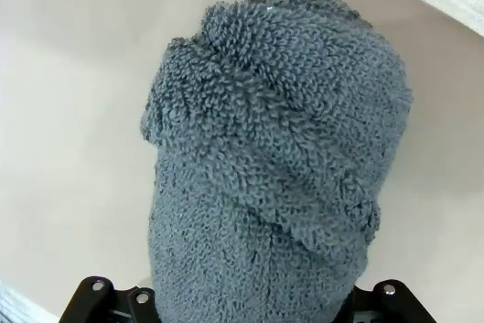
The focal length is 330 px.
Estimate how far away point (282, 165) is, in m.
0.07
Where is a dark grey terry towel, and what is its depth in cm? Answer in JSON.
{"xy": [275, 117], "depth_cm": 7.3}
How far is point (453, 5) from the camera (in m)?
0.13
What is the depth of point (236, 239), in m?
0.08
